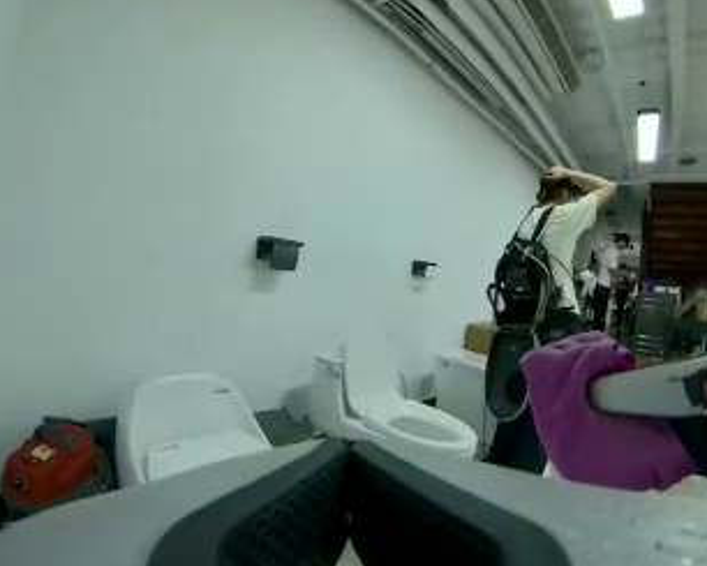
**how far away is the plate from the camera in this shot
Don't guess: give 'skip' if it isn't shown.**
skip

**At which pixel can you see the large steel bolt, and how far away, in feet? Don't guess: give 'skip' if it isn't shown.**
skip

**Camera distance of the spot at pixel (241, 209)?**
~4.6 ft

